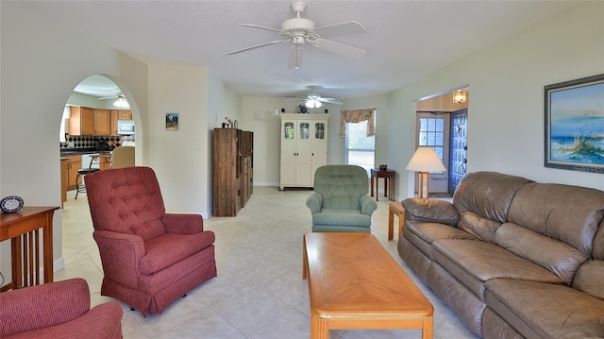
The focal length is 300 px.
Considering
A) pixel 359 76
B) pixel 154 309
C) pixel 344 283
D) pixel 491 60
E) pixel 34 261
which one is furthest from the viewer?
pixel 359 76

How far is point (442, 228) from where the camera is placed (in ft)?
8.71

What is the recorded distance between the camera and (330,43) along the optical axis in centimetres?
258

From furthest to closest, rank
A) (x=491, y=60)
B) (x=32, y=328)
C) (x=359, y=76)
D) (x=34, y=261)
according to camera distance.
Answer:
(x=359, y=76), (x=491, y=60), (x=34, y=261), (x=32, y=328)

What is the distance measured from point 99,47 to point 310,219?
350 cm

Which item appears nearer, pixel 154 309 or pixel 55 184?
pixel 154 309

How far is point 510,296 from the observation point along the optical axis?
62.3 inches

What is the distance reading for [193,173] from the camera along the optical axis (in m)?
4.67

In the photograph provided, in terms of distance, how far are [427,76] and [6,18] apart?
497 centimetres

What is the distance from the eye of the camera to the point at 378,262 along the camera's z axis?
2.05 m

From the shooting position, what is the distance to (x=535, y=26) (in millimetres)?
2713

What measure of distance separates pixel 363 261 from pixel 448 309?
786 millimetres

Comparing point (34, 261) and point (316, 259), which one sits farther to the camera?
point (34, 261)

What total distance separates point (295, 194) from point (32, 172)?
4813 millimetres

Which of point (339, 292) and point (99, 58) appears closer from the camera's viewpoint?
point (339, 292)

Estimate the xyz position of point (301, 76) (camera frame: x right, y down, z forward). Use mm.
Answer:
(-8, -1588, 5105)

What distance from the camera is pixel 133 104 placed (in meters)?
4.25

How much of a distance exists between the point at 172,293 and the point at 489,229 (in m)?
2.55

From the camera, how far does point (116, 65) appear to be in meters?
3.70

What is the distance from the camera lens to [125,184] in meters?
2.50

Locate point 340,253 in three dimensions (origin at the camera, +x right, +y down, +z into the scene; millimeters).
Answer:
(283, 622, 2225)

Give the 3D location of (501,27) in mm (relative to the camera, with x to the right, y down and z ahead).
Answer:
(1869, -1326, 2812)

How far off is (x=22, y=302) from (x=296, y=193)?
5.92 meters
